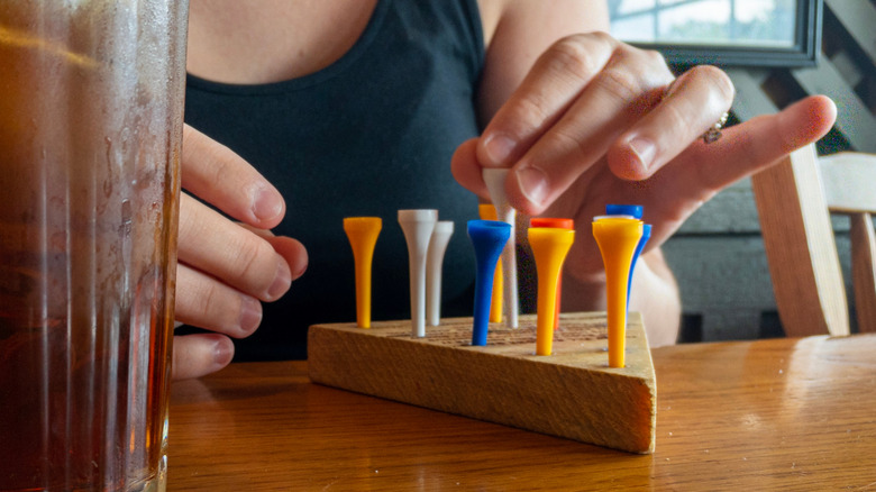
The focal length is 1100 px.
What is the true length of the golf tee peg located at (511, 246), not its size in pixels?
Roughly 45 millimetres

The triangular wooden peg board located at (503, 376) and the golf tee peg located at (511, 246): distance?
Roughly 57 millimetres

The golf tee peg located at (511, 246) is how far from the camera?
Roughly 313 millimetres

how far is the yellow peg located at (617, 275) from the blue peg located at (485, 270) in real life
Roughly 40 millimetres

